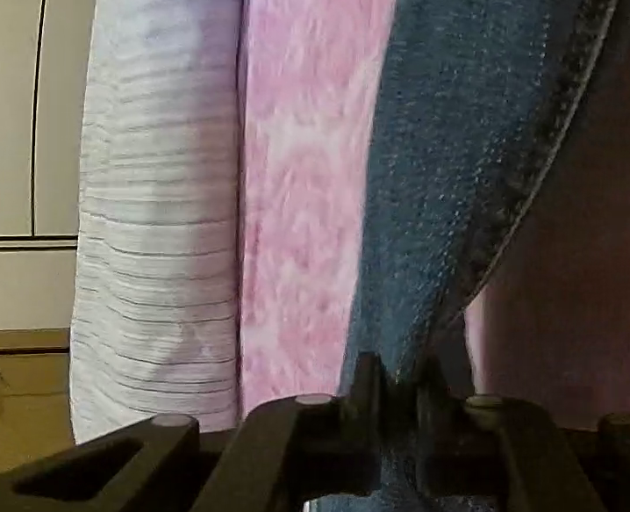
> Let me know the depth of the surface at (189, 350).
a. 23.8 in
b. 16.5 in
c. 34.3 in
a
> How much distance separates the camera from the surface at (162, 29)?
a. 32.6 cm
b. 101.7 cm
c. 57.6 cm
c
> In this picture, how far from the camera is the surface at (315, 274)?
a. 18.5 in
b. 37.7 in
a
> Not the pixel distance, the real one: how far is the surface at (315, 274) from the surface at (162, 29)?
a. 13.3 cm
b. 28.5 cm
b
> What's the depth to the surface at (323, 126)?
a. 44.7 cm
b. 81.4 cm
a
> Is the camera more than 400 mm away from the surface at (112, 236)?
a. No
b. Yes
b
